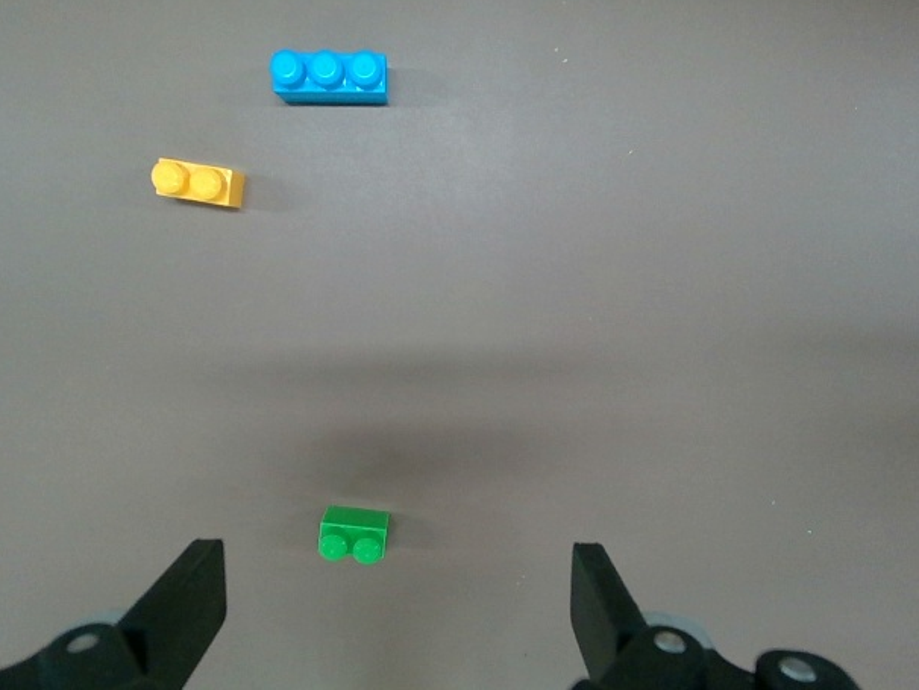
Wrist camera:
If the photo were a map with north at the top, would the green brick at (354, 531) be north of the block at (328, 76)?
no
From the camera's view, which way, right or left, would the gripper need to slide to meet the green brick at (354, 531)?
left
